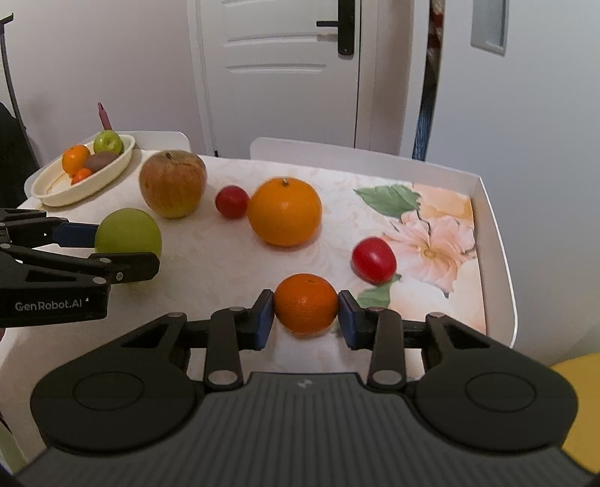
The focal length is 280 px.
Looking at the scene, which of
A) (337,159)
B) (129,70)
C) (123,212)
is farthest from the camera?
(129,70)

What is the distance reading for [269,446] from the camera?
0.125 feet

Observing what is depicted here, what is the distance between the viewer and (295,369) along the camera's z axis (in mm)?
151

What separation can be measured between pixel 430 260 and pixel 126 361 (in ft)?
0.723

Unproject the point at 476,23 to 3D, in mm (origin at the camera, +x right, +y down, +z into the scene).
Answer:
(196, -239, 204)

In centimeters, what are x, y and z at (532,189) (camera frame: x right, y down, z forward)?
(32.2, -6.1, 29.4)

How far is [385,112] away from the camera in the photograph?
1031 mm

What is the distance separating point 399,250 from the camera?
0.746 feet

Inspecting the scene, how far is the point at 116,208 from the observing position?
283mm

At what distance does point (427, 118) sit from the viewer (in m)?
0.309

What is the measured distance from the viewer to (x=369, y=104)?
1.033 meters

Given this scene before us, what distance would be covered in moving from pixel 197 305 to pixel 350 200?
0.179 metres

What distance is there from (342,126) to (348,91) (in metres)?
0.162

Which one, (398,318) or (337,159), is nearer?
(398,318)

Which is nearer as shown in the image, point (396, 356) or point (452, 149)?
point (396, 356)

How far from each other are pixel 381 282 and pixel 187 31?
4.720ft

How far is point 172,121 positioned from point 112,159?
100.1 cm

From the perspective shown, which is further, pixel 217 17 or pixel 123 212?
pixel 217 17

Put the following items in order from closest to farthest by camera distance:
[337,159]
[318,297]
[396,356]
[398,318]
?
[396,356] → [398,318] → [318,297] → [337,159]

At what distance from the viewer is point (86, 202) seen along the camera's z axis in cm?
29.6

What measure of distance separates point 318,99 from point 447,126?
912mm

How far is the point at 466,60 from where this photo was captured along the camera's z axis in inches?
9.38

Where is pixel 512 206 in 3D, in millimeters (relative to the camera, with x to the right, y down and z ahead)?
(303, -38, 324)
